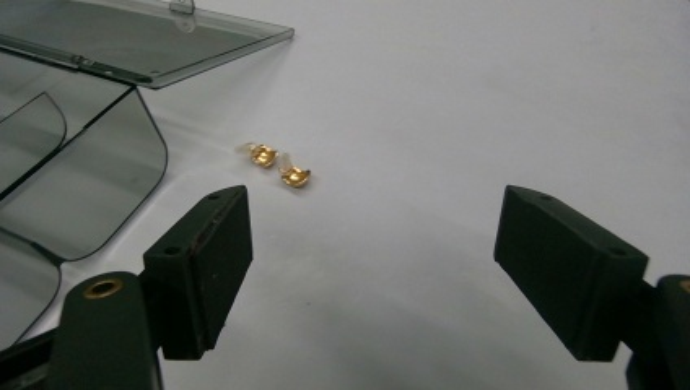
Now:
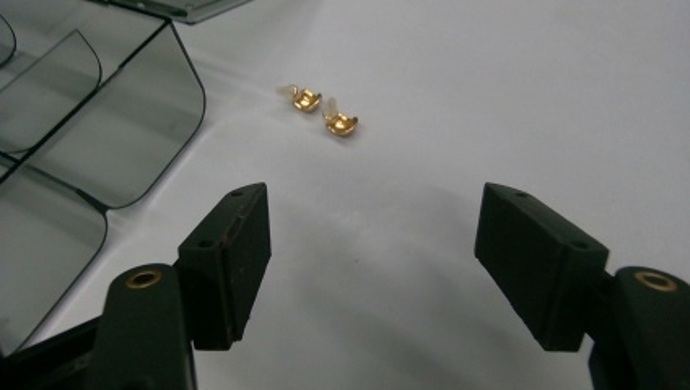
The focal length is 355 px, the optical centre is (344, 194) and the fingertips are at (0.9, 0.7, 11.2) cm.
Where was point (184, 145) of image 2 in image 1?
[145, 198]
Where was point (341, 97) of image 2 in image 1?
[295, 152]
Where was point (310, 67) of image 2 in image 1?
[267, 126]
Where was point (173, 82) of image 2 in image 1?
[136, 139]
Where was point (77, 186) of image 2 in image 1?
[33, 239]
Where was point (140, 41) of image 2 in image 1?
[107, 104]
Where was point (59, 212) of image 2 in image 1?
[10, 266]
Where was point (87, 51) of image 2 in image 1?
[53, 111]
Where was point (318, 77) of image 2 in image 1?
[275, 134]
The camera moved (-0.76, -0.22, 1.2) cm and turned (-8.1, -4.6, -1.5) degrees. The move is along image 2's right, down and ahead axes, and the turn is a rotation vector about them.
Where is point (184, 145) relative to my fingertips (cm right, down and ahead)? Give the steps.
Same point in image 1: (145, 198)
Lens distortion: small
Corrected for the turn = (145, 198) rotated by (8.1, 4.6, 1.5) degrees = (180, 144)
Disparity in x = 180 - 184 = -4 px, too small to triangulate
Estimated depth ≈ 14.7 cm
Right of the camera = (x - centre x) · depth / focal length = (184 - 344) · 14.7 / 355 = -6.6 cm
Down from the camera = (y - centre y) · depth / focal length = (145 - 194) · 14.7 / 355 = -2.0 cm
From the fingertips = (right, down, depth) - fingertips = (-6.6, -2.0, 14.7) - (0.9, 0.7, 11.2) = (-7.5, -2.7, 3.5) cm
Between the fingers? no
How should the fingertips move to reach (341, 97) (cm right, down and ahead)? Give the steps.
Same point in image 1: (295, 152)
Lens distortion: small
Corrected for the turn = (295, 152) rotated by (8.1, 4.6, 1.5) degrees = (325, 99)
Disparity in x = 325 - 341 = -16 px
Pixels from centre = 325 - 344 = -19 px
Depth = (focal length · move right - pixels from centre · move ahead) / disparity = (355 · (-0.76) - (-19) · 1.2) / (-16) = (-269.8 - (-22.8)) / (-16) = -247 / (-16) = 15.4 cm
Right of the camera = (x - centre x) · depth / focal length = (341 - 344) · 15.4 / 355 = -0.1 cm
Down from the camera = (y - centre y) · depth / focal length = (97 - 194) · 15.4 / 355 = -4.2 cm
From the fingertips = (right, down, depth) - fingertips = (-0.1, -4.2, 15.4) - (0.9, 0.7, 11.2) = (-1.0, -4.9, 4.2) cm
Between the fingers? no
